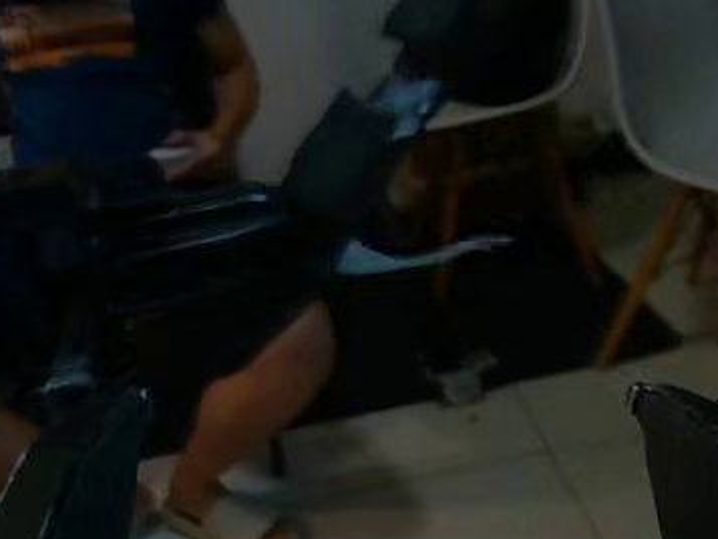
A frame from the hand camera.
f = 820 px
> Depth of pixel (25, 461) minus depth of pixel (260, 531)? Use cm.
-100.0
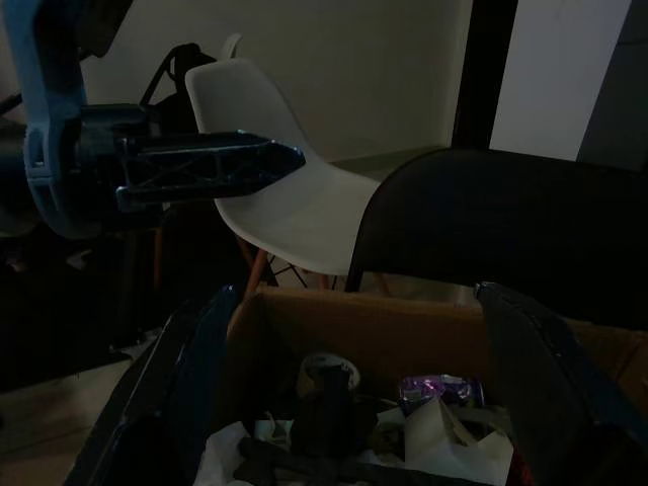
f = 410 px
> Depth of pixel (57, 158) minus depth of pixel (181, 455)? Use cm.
8.1
